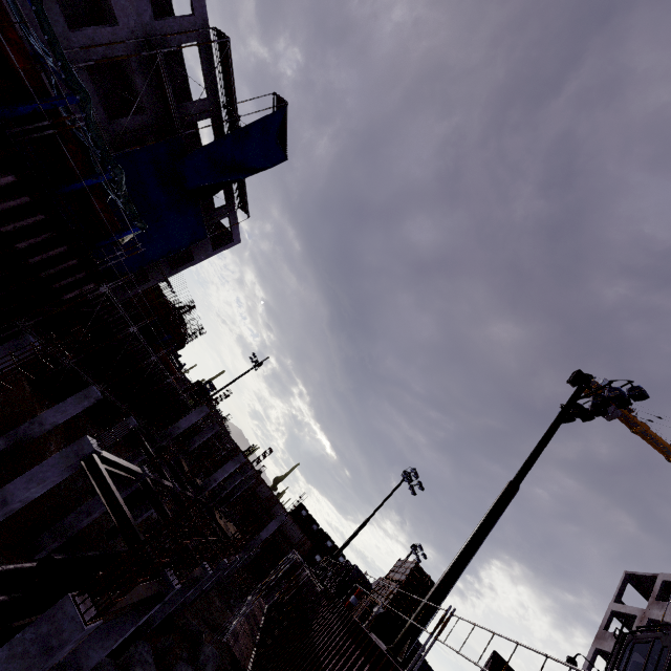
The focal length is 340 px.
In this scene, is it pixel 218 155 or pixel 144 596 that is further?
pixel 218 155

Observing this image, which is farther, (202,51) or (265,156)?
(265,156)

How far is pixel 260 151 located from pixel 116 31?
377 inches

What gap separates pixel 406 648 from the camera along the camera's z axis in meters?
7.75

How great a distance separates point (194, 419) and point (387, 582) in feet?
63.3

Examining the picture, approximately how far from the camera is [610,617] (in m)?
33.1

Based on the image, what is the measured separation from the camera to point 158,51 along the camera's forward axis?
1652cm

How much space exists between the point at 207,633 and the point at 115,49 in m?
31.8

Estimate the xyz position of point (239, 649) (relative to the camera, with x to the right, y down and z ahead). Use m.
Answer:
(-4.05, 13.27, 14.18)

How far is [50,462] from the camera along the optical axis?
10.5m

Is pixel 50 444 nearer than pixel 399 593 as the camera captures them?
No

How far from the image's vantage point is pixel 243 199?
90.1 feet

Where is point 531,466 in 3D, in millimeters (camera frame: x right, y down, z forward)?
(6156, 4109, 10562)

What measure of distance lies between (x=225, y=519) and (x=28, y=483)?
25.3 meters

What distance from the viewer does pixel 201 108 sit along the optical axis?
840 inches

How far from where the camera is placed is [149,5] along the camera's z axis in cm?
1639

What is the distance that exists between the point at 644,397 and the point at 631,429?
5385cm

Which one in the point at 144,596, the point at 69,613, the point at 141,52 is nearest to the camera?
the point at 69,613

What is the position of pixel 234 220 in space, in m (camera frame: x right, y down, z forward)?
(-8.96, -10.16, 29.70)

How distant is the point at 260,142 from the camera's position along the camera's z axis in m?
23.6

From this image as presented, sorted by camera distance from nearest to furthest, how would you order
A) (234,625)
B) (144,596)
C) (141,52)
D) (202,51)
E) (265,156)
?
(144,596) < (234,625) < (141,52) < (202,51) < (265,156)

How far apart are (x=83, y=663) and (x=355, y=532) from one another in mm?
22377

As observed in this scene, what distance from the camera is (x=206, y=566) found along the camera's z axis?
45.0 ft
